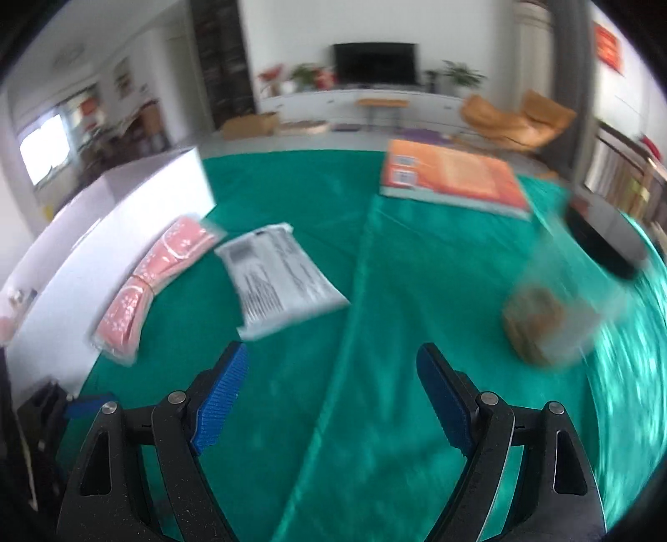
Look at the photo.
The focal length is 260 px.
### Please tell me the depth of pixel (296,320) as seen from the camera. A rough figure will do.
0.20 metres.

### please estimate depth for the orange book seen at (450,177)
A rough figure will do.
0.30 metres.

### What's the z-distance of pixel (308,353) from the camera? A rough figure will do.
0.18 metres.

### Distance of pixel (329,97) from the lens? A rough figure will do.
2.20 metres.

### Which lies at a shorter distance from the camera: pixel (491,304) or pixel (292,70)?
Pixel (491,304).

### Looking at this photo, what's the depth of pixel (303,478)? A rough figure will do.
0.12 metres.

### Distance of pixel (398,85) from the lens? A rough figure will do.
2.03 metres.

